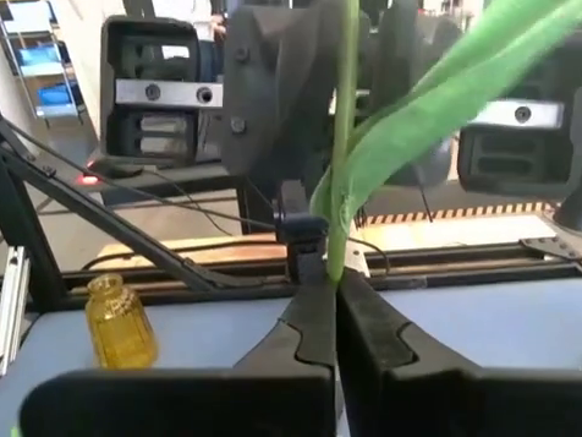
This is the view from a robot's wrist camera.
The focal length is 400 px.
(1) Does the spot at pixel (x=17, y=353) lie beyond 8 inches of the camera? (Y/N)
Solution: Y.
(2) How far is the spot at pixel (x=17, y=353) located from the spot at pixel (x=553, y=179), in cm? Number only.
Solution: 57.4
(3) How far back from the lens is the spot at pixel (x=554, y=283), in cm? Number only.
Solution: 50.7
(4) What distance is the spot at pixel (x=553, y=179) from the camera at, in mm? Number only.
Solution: 150
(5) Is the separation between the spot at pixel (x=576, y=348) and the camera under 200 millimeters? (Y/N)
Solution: N.
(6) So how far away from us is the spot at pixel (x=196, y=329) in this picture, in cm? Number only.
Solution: 49.0
